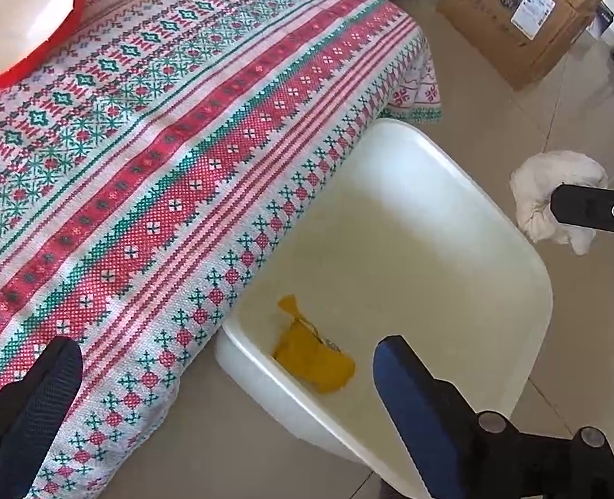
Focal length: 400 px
Operator: Which is closest to the camera between the point at <125, 144> and the point at <218, 32>? Use a full sentence.
Robot: Depth-wise, of the point at <125, 144> and the point at <218, 32>, the nearer is the point at <125, 144>.
Operator: Let me know the depth of the point at <67, 303>. Use a full sentence.
Robot: The point at <67, 303> appears at a camera distance of 0.141 meters.
Operator: Is the point at <266, 27> nearer to the point the photo was taken from than the point at <71, 89>?
Robot: Nope
Operator: What depth does the camera see the point at <437, 462> at? Use a full sentence.
Robot: The point at <437, 462> lies at roughly 0.074 meters from the camera.
Operator: Could you estimate how far the point at <518, 335> is from the camera? Use a full sentence.
Robot: The distance from the camera to the point at <518, 335> is 0.308 meters.
Operator: Could you work out the distance between the point at <67, 303> and the point at <125, 144>? Reply in plain English.
Robot: Straight-line distance, the point at <67, 303> to the point at <125, 144>: 0.084 meters.
